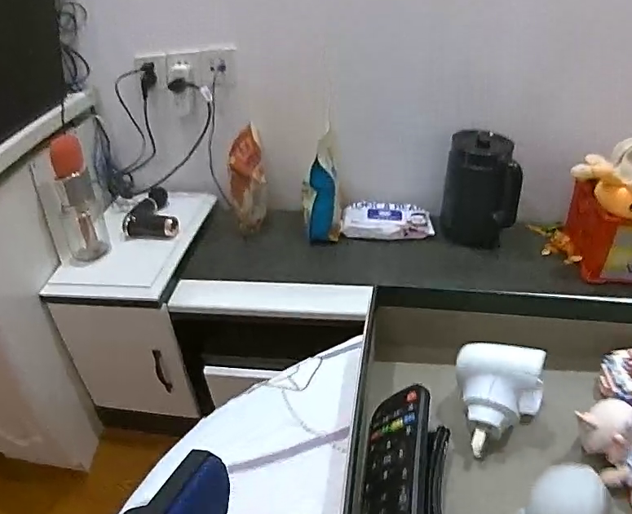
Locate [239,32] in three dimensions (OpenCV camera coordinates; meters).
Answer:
(-0.183, -0.476, 0.996)

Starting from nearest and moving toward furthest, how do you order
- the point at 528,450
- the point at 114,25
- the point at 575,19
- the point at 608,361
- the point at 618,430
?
the point at 618,430
the point at 528,450
the point at 608,361
the point at 575,19
the point at 114,25

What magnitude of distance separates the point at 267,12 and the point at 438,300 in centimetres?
85.0

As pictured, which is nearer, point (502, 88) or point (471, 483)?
point (471, 483)

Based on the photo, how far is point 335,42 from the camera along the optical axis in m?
0.98

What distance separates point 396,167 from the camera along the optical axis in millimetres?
1111

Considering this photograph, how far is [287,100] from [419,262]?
0.45 m

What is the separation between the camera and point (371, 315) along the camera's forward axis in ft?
1.04

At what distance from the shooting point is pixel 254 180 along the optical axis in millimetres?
1062

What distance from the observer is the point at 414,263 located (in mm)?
996

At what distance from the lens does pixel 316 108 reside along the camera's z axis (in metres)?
1.06

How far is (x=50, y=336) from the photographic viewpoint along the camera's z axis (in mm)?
971

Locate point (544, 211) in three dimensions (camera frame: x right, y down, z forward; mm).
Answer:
(537, -117, 1108)

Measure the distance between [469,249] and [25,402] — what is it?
1.01 m

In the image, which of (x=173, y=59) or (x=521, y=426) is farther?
(x=173, y=59)

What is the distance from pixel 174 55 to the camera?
1.02m

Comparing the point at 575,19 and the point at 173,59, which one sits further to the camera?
the point at 173,59

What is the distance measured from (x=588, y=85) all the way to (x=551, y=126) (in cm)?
12.7

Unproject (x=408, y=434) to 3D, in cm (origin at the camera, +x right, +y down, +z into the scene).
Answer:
(5.0, 9.9, 26.4)

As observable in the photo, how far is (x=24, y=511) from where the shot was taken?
3.191ft

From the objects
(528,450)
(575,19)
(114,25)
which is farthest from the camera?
(114,25)

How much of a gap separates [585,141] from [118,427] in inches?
52.47

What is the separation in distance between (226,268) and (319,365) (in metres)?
0.67
